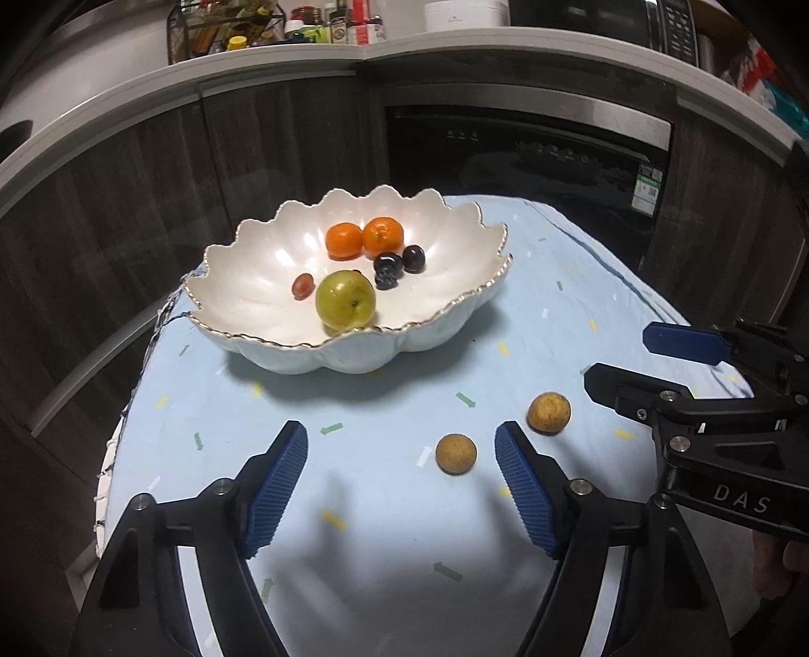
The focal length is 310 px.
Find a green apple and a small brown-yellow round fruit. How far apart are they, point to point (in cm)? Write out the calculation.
Green apple: at (344, 297), depth ≈ 22.5 cm
Small brown-yellow round fruit: at (549, 414), depth ≈ 16.9 cm
Difference across the image ≈ 15.2 cm
Depth difference = 22.5 − 16.9 = 5.6 cm
Straight-line distance = √(difference across the image² + depth difference²) = √(15.2² + 5.6²) = 16.2 cm
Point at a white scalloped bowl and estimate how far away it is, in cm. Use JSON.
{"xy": [248, 311], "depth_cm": 26.7}
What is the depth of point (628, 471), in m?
0.147
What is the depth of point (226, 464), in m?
0.173
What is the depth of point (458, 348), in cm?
24.1
